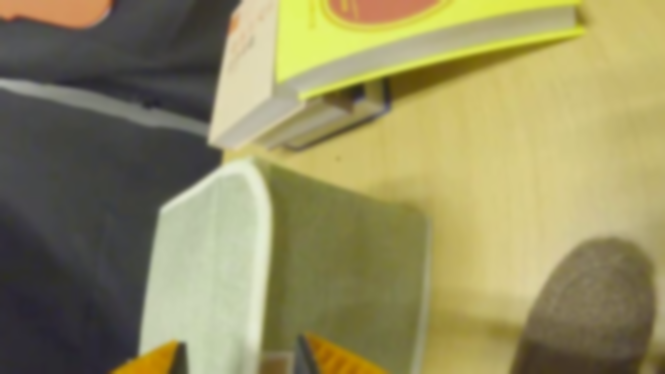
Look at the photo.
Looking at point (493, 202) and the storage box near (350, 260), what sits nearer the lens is the storage box near (350, 260).
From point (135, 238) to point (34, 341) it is fifty-three centimetres.
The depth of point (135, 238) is ninety centimetres.
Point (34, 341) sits seventy-two centimetres from the camera.
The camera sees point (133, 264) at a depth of ninety centimetres.
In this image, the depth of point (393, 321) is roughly twenty-four centimetres.
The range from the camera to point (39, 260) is seventy-six centimetres.
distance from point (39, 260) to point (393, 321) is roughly one hundred one centimetres
